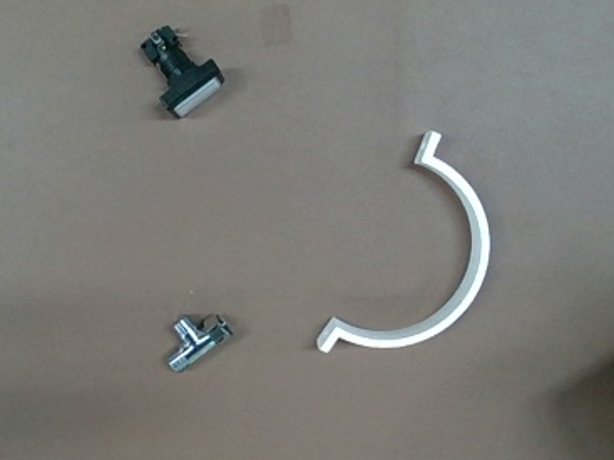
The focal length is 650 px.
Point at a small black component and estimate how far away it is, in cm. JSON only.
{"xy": [193, 82], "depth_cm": 49.4}
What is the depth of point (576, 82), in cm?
50.7
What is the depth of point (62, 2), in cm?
51.2
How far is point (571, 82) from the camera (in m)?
0.51
